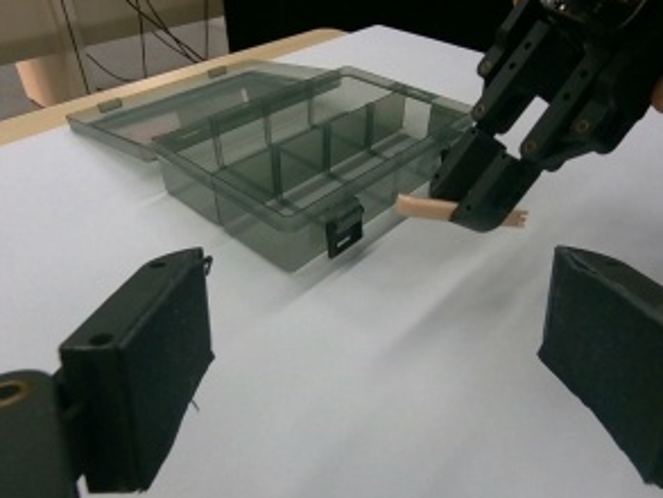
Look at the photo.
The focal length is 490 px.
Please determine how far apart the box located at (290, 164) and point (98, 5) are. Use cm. 149.8 centimeters
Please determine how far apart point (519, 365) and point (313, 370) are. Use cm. 9.9 centimeters
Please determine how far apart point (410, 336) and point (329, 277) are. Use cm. 5.9 centimeters
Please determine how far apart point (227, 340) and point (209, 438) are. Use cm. 5.2 centimeters
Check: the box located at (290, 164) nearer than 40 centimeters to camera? yes
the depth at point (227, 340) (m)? 0.243 meters
